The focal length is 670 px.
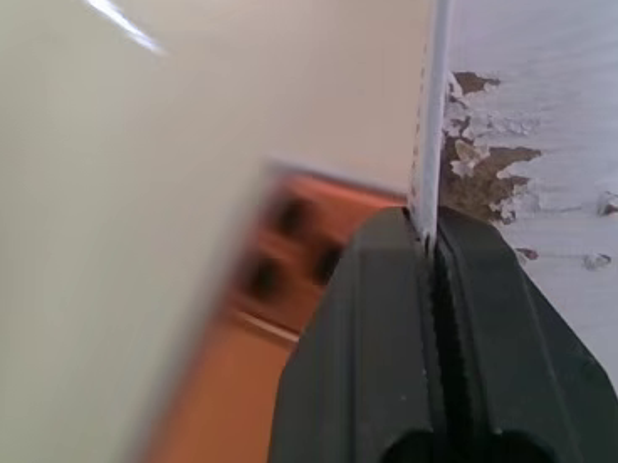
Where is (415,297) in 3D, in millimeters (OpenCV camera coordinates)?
(11, 7, 71)

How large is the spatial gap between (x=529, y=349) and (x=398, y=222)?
27mm

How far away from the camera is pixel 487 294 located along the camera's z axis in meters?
0.070

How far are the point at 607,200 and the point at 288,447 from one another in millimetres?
101

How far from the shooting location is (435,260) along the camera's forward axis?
8.0 cm

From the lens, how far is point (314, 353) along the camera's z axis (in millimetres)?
68

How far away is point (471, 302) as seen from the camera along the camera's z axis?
0.227 feet

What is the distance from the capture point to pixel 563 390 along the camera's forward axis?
0.205ft

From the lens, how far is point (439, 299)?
7.6cm

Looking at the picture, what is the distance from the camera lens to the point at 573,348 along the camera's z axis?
6.6cm

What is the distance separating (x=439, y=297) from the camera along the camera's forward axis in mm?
76

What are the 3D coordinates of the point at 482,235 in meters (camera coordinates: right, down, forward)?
(0.021, 0.000, 0.080)

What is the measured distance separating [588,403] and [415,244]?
2.7 centimetres

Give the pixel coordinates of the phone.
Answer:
(217, 445)
